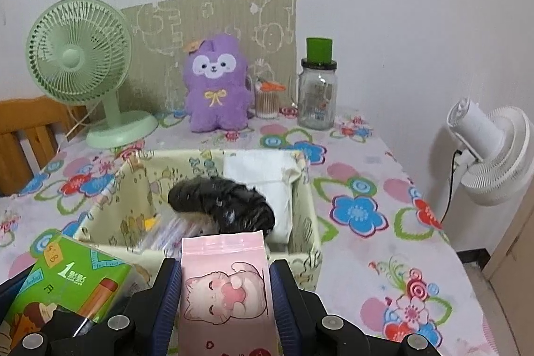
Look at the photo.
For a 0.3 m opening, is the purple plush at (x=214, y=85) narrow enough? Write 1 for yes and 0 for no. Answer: 1
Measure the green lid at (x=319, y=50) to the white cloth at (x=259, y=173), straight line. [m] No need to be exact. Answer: 0.36
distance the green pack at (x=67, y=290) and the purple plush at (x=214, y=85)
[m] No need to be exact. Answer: 0.53
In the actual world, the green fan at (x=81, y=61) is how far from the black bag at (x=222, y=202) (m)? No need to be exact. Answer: 0.40
